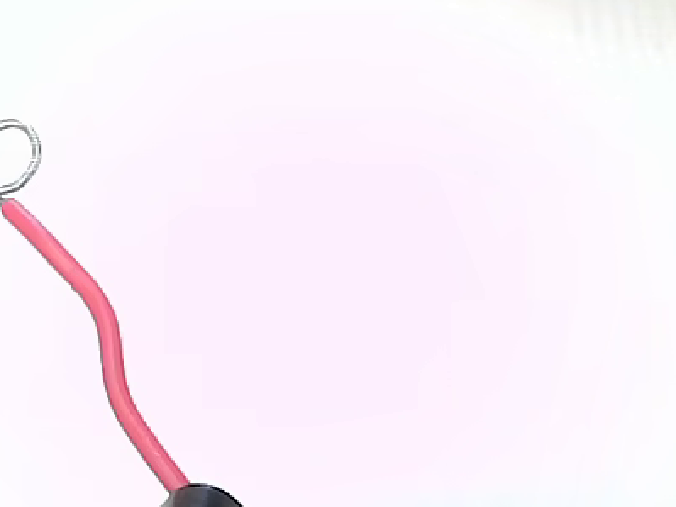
Measured in 3D, the distance from the spot at pixel (97, 11) to the spot at pixel (659, 94) is 15 centimeters.
The spot at pixel (659, 94) lies at roughly 28 centimeters from the camera.
A string stretched from the spot at pixel (319, 180) to the spot at pixel (539, 475) would measure 8 centimeters.
The spot at pixel (468, 372) sits 25 centimeters from the camera.
Seen from the camera, the spot at pixel (282, 241) lies at a depth of 26 centimeters.
